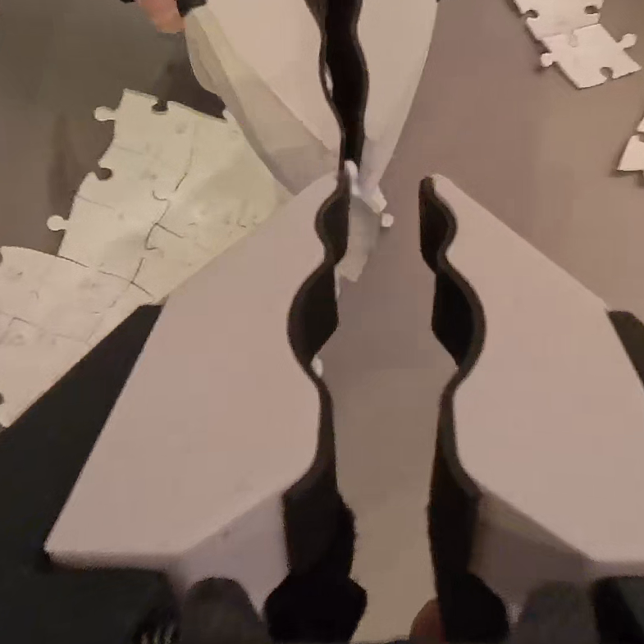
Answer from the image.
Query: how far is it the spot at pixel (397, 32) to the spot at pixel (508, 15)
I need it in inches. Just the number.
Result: 6.0
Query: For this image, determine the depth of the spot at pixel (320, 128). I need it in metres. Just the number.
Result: 0.147
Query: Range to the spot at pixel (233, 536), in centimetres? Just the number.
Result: 6.9
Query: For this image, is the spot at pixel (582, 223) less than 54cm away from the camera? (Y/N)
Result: Y.
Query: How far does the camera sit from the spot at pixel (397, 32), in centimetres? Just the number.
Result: 15.1
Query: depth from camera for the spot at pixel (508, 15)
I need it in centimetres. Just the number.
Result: 27.1
